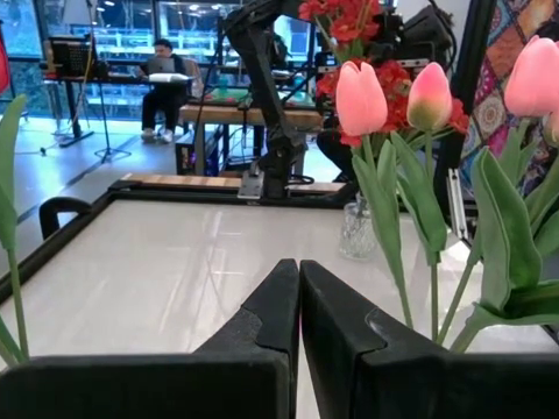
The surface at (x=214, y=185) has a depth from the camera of 91.1 centimetres.
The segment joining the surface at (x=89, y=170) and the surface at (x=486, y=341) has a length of 355.4 centimetres.
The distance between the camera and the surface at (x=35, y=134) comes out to 421.5 centimetres.
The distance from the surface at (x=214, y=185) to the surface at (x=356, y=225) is 41.2 centimetres.
